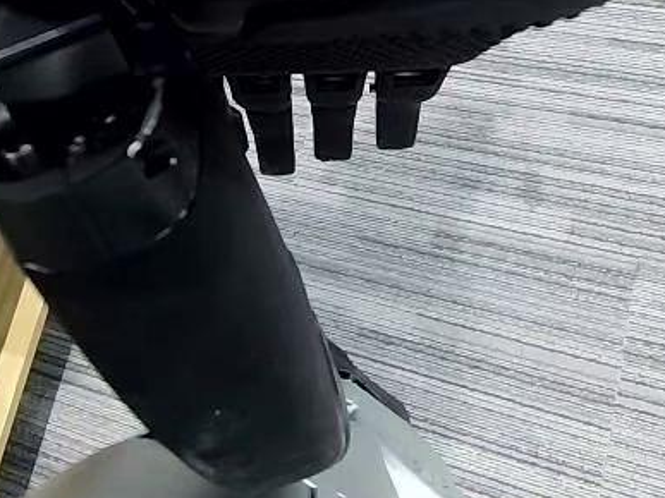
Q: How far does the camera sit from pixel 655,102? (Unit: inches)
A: 22 inches
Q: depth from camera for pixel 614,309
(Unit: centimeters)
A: 55 centimeters
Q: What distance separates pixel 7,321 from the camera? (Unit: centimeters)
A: 52 centimeters
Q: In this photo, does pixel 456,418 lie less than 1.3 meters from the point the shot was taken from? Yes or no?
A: yes
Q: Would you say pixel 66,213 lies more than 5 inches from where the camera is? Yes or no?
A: no
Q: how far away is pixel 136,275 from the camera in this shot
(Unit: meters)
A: 0.07 meters
